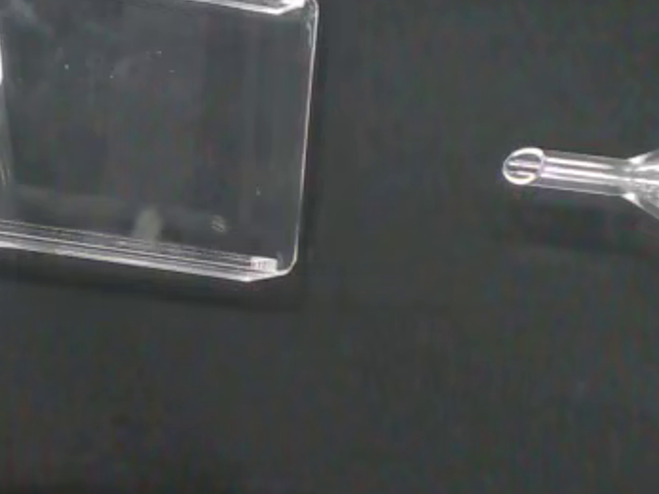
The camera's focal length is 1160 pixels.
<question>distance camera the spot at pixel (52,240)
Measure in cm.</question>
<answer>The camera is 32.0 centimeters from the spot at pixel (52,240).</answer>
<question>What's the distance between the spot at pixel (116,132) and the spot at pixel (268,304)? Measure in cm.</question>
<answer>It's about 6.8 centimeters.</answer>
<question>Compute the depth of the spot at pixel (116,132) in camera coordinates. Measure in cm.</question>
<answer>That's 33.4 centimeters.</answer>
<question>how far is it the spot at pixel (483,101) to the spot at pixel (371,10)
Measure in cm.</question>
<answer>About 4.6 centimeters apart.</answer>
<question>Give the 3D distance separating the spot at pixel (52,240) and the spot at pixel (149,240). Measure in cm.</question>
<answer>About 2.7 centimeters apart.</answer>
<question>Depth of the spot at pixel (268,304) from the viewer? Measure in cm.</question>
<answer>32.8 centimeters, roughly.</answer>
